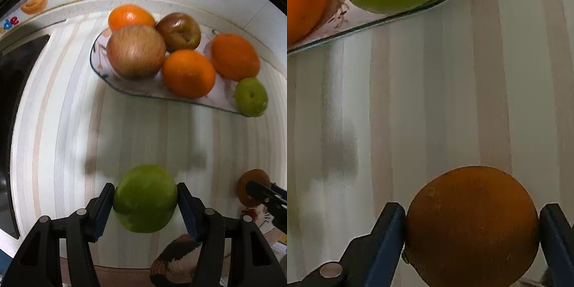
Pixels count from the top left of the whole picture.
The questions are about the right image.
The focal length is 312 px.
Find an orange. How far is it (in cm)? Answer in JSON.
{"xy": [472, 232], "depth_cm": 9.3}
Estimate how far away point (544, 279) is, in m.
0.139
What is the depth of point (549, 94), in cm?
14.6
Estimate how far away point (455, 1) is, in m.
0.162
